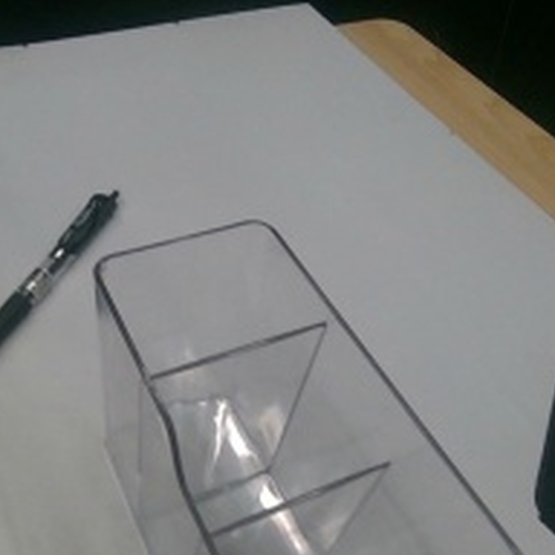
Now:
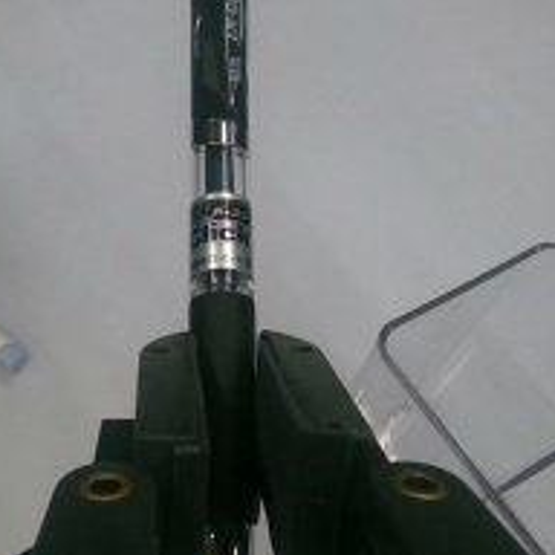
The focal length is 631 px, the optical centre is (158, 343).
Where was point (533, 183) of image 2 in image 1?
[359, 246]
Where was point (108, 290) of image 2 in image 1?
out of view
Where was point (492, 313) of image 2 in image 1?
[215, 274]
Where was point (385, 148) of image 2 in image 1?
[241, 208]
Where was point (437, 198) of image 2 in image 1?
hidden
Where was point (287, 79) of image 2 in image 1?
[173, 150]
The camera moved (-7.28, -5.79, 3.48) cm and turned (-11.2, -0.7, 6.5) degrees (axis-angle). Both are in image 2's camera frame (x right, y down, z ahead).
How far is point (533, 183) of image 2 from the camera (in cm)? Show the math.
In image 1: (359, 246)
Lens distortion: small
Corrected for the turn = (359, 246) rotated by (11.2, 0.7, -6.5) degrees = (359, 89)
Parallax in x = 359 - 533 = -174 px
Pixels from centre = 359 - 158 = 201 px
Depth = (focal length × move right - pixels from centre × move ahead) / parallax = (631 × (-7.28) - 201 × 3.48) / (-174) = (-4593.68 - 699.48) / (-174) = -5293.16 / (-174) = 30.4 cm
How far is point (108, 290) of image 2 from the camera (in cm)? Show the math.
In image 1: out of view, so can't triangulate
Estimated depth ≈ 27.5 cm
